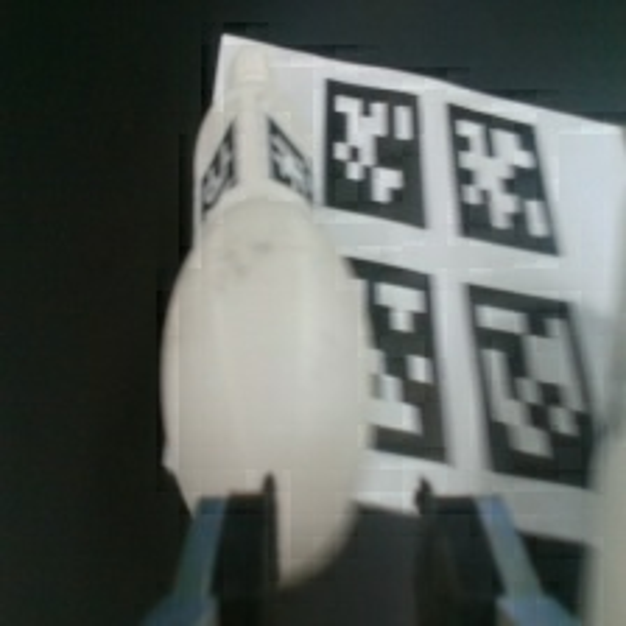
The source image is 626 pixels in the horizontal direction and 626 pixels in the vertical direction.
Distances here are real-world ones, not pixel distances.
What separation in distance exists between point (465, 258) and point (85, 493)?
147 mm

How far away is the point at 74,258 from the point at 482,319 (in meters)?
0.155

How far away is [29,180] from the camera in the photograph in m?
0.173

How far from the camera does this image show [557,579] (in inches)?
5.58

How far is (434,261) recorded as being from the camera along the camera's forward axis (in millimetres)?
181

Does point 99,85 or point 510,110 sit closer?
point 99,85

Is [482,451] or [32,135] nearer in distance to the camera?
[482,451]

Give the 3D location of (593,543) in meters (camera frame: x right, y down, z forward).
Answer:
(0.092, 0.044, 0.147)

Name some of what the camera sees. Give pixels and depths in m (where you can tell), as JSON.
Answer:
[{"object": "marker board", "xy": [462, 250], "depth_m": 0.184}, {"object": "white bulb", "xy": [266, 364]}]

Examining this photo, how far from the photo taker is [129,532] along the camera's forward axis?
13.3 centimetres

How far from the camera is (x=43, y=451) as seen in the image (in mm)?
138

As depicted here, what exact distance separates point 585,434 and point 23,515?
18.7cm

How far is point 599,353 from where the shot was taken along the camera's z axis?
6.86 inches

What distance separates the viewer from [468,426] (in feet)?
0.515

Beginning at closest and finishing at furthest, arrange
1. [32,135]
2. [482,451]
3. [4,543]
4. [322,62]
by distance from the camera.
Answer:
[4,543]
[482,451]
[32,135]
[322,62]

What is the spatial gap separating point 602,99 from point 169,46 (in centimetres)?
21.8

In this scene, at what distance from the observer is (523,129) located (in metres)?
0.214

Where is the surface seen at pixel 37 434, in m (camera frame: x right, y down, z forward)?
(-0.088, 0.023, 0.140)
